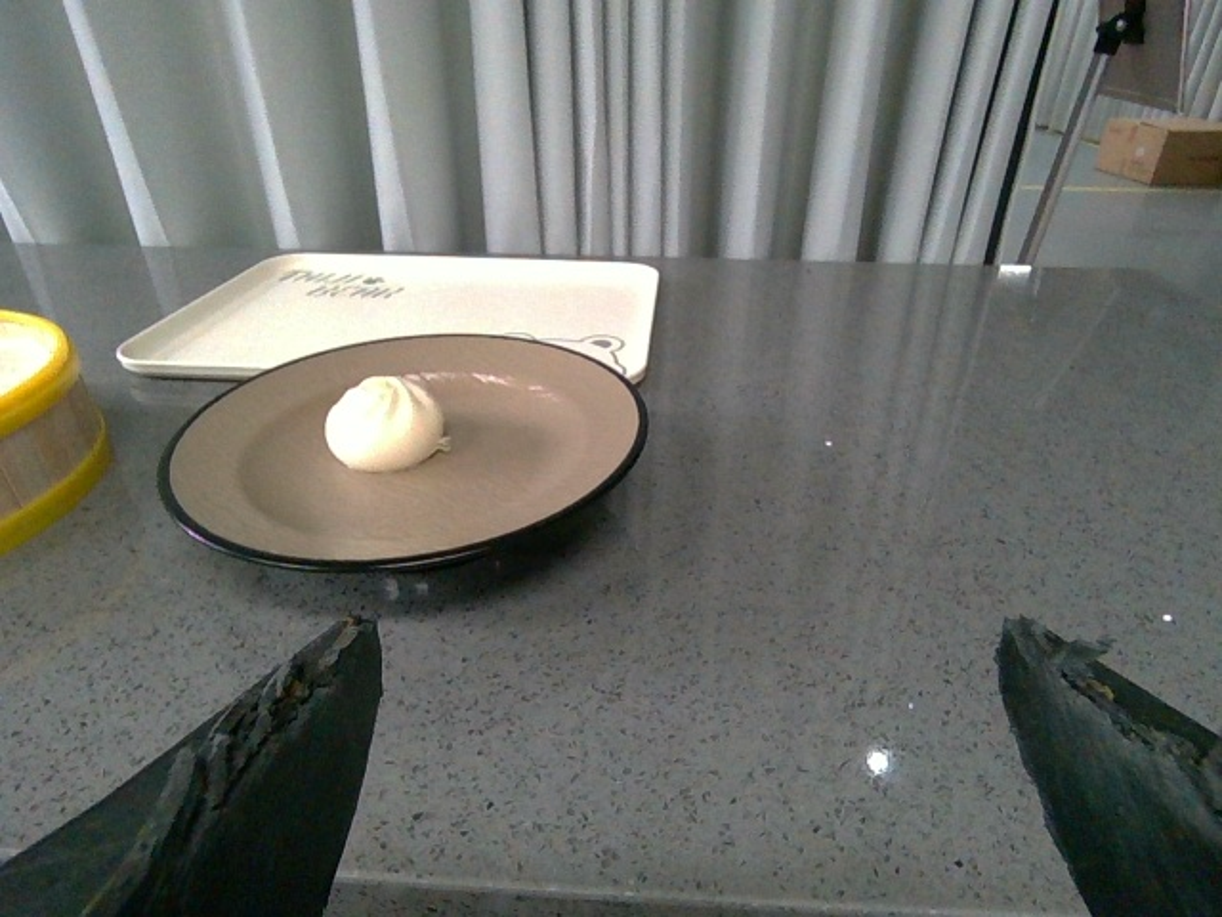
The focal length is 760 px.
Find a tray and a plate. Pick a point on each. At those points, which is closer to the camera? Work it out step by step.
Tray: pixel (294, 306), depth ≈ 64.9 cm
Plate: pixel (545, 425), depth ≈ 41.2 cm
Compare the depths: 41.2 < 64.9
Closer to the camera: plate
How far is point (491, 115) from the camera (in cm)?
72.9
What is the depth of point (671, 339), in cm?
60.0
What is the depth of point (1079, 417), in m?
0.479
